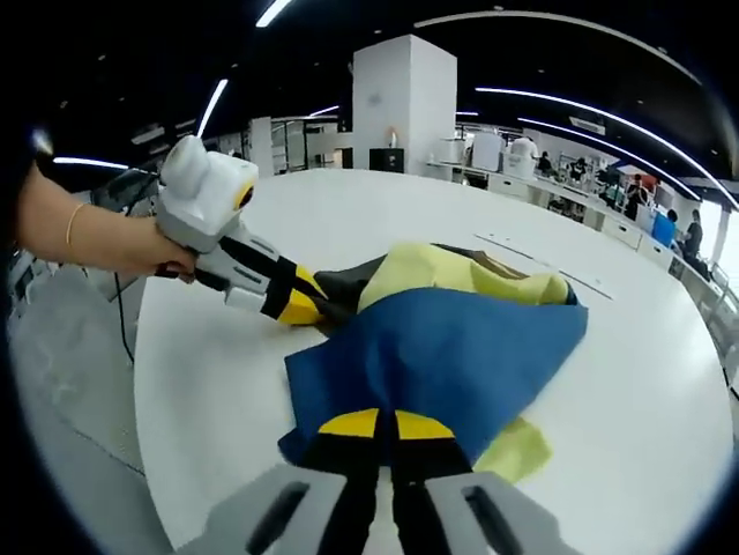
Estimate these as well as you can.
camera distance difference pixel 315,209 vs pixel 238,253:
39.1 cm
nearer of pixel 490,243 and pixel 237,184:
pixel 237,184
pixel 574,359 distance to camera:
18.1 cm
